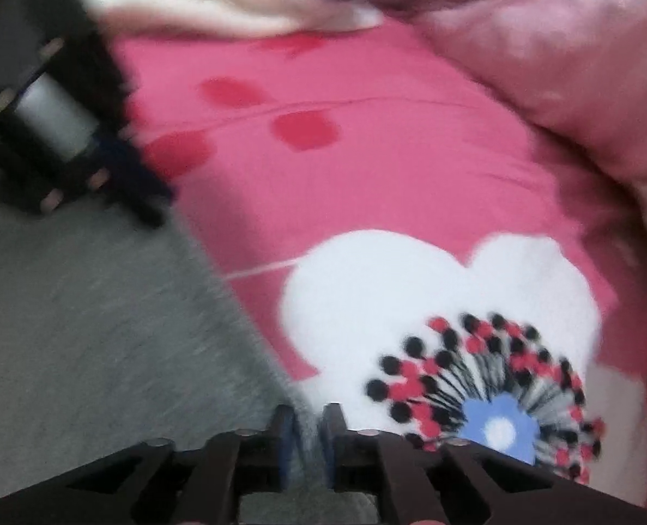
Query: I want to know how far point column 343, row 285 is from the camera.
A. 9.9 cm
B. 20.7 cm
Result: B
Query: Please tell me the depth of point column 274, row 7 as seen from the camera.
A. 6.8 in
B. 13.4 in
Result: B
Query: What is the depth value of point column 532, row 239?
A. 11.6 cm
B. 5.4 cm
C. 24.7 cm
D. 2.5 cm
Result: C
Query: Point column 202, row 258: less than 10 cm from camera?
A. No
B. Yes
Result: A
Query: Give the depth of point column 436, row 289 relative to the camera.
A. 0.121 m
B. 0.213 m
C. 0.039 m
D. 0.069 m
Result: B
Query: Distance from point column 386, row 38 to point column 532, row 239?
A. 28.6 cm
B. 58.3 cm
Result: A
